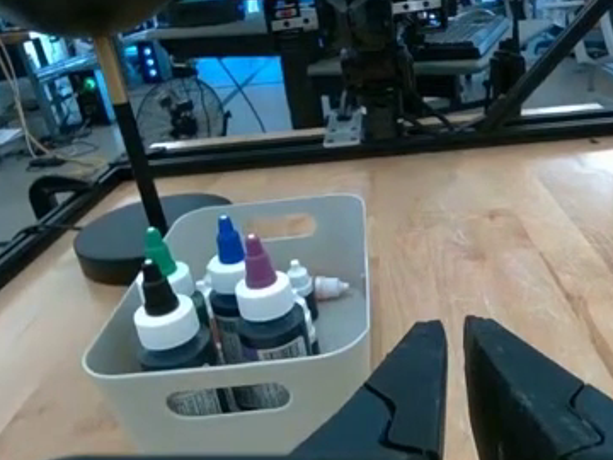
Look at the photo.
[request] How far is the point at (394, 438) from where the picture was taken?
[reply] 5.9 cm
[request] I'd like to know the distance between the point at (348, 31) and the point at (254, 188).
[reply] 24.5 cm
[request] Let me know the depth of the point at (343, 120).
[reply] 83.6 cm
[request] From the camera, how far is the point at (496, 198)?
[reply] 56.8 cm
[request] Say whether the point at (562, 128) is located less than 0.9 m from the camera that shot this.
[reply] yes
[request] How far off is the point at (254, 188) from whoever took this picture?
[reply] 70.7 cm
